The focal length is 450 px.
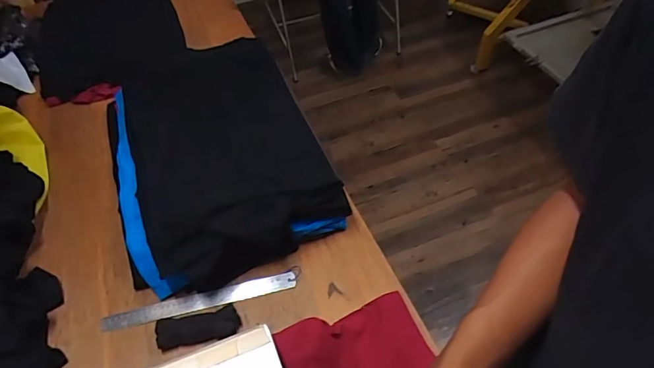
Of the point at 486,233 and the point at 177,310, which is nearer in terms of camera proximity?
the point at 177,310

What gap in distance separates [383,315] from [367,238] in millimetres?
163

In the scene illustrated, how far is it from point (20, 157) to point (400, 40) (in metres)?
2.023

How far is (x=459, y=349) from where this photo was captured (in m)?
0.397

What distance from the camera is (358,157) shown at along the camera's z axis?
2.029m

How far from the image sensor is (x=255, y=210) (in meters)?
0.742

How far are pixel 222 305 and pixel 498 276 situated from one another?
487 mm

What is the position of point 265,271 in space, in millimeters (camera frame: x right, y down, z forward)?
(-108, 154, 798)

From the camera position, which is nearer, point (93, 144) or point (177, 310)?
point (177, 310)

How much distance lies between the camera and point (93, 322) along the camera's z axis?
0.765 meters

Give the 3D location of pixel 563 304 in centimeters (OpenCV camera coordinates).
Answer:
(20.1, 10.2, 38.6)

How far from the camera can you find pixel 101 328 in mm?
746

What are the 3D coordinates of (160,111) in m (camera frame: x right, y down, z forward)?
(-0.358, -0.155, 0.976)

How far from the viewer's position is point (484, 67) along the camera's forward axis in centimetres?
240.4

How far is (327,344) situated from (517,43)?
1.995 meters

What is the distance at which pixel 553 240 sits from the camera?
1.405 ft

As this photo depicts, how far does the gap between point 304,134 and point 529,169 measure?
4.567 ft

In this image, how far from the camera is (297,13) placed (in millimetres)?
2577

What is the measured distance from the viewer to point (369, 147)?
206.6 cm

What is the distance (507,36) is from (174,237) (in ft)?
6.865

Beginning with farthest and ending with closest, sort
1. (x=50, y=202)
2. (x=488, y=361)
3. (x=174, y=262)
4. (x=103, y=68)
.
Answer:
1. (x=103, y=68)
2. (x=50, y=202)
3. (x=174, y=262)
4. (x=488, y=361)

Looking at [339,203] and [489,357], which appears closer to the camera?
[489,357]

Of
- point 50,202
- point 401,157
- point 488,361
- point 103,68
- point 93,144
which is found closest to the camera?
point 488,361
